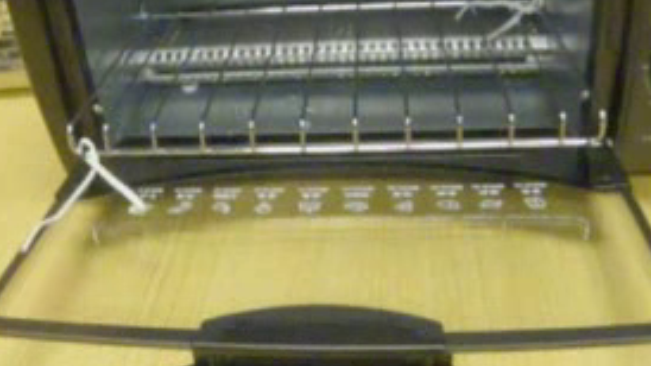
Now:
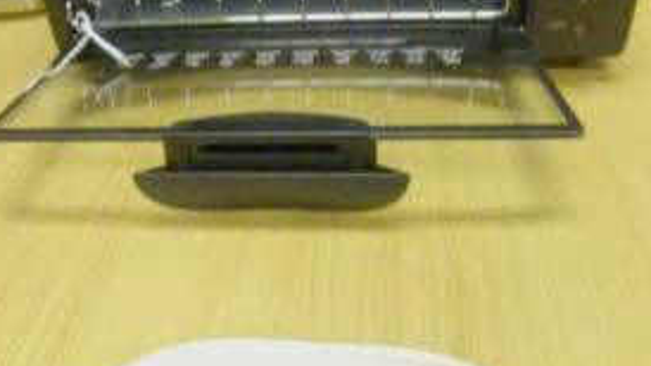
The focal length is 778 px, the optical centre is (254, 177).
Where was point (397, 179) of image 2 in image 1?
out of view
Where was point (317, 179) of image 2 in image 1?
out of view
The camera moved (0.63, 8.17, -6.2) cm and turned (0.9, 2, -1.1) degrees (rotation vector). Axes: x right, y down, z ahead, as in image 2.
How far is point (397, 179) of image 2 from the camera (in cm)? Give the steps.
Match in image 1: out of view, so can't triangulate
Depth ≈ 30.2 cm
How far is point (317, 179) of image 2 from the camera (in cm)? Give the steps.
Match in image 1: out of view, so can't triangulate
Depth ≈ 30.8 cm
